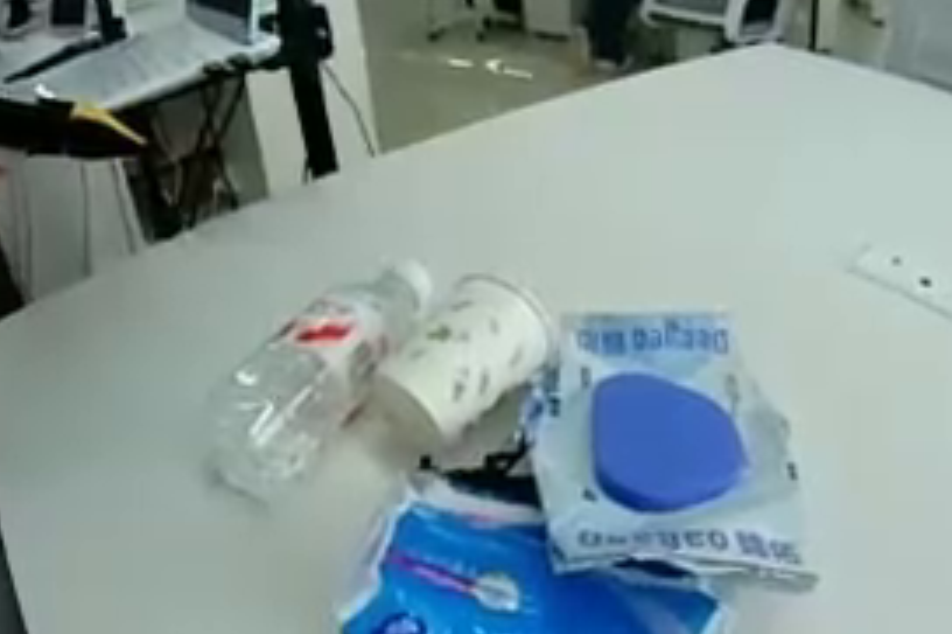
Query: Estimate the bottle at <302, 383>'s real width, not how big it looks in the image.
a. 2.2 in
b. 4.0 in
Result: a.
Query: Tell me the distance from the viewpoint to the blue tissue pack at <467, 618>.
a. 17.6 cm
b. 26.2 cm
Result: b.
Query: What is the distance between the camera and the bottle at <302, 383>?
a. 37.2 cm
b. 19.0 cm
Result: a.
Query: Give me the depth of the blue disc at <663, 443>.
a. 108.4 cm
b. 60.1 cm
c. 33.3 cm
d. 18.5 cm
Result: c.
